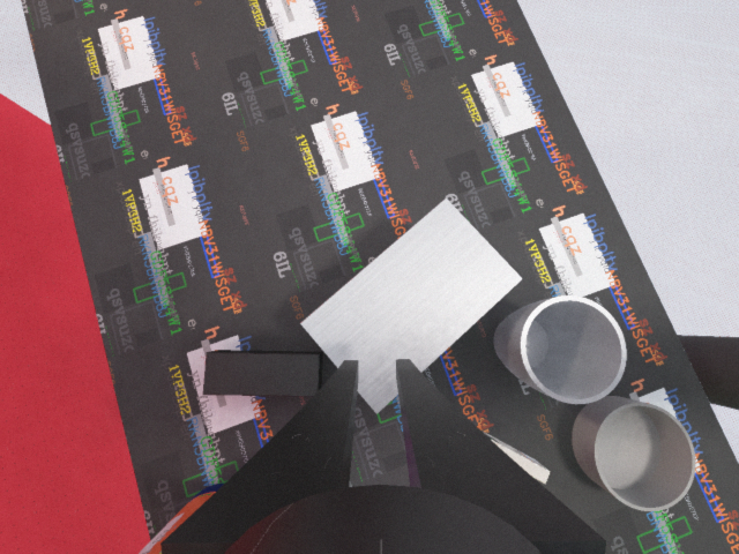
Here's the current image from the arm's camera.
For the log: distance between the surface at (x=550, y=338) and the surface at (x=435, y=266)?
15.1 cm

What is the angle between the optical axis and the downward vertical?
8°

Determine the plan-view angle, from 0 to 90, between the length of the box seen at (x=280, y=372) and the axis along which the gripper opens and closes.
2°

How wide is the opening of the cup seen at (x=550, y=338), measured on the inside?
6.8 cm

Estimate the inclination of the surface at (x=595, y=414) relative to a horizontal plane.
88°

